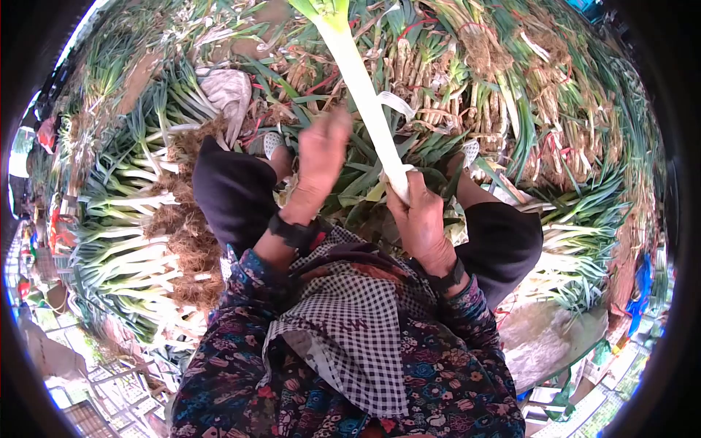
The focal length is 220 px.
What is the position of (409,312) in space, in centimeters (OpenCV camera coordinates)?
(10.5, 15.3, 31.1)

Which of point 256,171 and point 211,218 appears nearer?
point 211,218

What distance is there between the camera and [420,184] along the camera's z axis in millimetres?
270

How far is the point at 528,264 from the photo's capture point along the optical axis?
353 mm

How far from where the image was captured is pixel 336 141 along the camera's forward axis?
29.9 cm

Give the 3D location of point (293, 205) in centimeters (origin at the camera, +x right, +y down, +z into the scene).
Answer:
(-6.6, -1.1, 30.3)

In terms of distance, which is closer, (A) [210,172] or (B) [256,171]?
(A) [210,172]

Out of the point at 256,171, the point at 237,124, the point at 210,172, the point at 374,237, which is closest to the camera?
the point at 210,172

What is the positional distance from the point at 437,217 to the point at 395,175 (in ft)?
0.255

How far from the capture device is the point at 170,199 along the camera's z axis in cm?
52.6

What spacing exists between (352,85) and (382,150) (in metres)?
0.084

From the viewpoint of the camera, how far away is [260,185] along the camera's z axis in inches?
17.08

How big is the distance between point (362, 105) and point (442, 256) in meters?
0.227

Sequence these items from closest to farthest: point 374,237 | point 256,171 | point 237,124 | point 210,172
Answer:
point 210,172 < point 256,171 < point 374,237 < point 237,124

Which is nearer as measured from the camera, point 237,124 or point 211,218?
point 211,218

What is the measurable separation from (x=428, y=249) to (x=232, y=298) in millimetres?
294

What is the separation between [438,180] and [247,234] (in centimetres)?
58.3

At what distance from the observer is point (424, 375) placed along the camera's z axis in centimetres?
18.9

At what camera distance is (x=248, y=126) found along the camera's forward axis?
0.843 m

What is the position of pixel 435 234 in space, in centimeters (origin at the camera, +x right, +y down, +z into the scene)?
(12.8, 2.9, 28.5)

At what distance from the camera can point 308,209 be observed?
30.8 cm

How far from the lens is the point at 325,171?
298mm

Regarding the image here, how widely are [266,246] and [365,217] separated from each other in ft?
1.133
